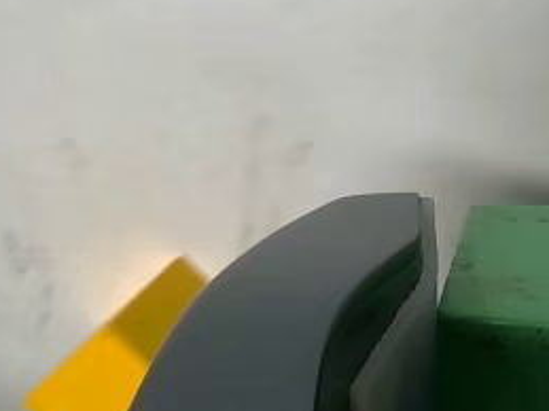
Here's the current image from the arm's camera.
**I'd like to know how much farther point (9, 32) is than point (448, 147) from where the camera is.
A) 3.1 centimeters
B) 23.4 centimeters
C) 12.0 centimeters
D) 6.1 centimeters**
A)

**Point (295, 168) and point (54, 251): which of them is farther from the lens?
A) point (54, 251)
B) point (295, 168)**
A)

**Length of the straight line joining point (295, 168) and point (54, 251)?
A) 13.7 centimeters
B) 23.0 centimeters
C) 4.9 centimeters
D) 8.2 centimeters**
D)

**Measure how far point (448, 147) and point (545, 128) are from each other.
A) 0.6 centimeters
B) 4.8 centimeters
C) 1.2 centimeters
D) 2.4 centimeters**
D)

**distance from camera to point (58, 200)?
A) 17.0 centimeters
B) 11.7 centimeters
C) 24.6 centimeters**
C)

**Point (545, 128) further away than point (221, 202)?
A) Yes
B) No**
B)

